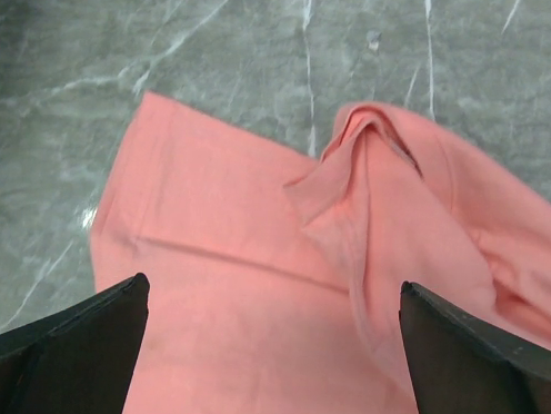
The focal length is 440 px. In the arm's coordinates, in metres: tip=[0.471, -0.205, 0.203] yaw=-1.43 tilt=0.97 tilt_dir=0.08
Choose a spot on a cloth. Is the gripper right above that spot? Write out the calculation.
Cloth: at (276, 254)
Where the gripper would land: (263, 281)
Gap right in the image ≈ 0.009 m
Gap up in the image ≈ 0.021 m
Image right, in the arm's axes = (cos(yaw), sin(yaw)) = (cos(-1.43), sin(-1.43)) = (0.140, -0.990)
Image up, in the arm's axes = (-sin(yaw), cos(yaw)) = (0.990, 0.140)
Move = gap right × image right + gap up × image up = 0.009 × (0.140, -0.990) + 0.021 × (0.990, 0.140) = (0.022, -0.006) m
Goal = tip + move = (0.471, -0.205) + (0.022, -0.006) = (0.493, -0.211) m
Length of the move = √(0.022² + (-0.006)²) = 0.023 m
Lined up (within 0.02 m)? 0.023 ≥ 0.02, so no
